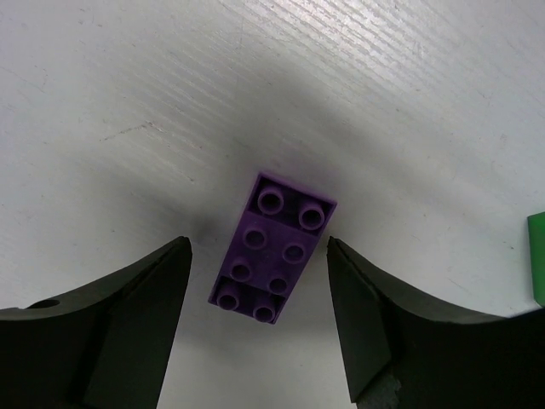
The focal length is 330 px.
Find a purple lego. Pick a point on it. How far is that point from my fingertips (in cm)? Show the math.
Where the fingertips would meet: pixel (258, 246), depth: about 14.9 cm
Purple lego: pixel (284, 219), depth: about 12.8 cm
Forward = object depth - fingertip depth = 12.8 - 14.9 = -2.1 cm
Right of the fingertips: about 1.1 cm
Down from the fingertips: about -1.3 cm
Straight-line distance = sqrt(forward^2 + right^2 + down^2) = sqrt((-2.1)^2 + 1.1^2 + (-1.3)^2) = 2.7 cm
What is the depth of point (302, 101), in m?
0.128
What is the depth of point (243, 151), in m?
0.136
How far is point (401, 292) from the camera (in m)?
0.087
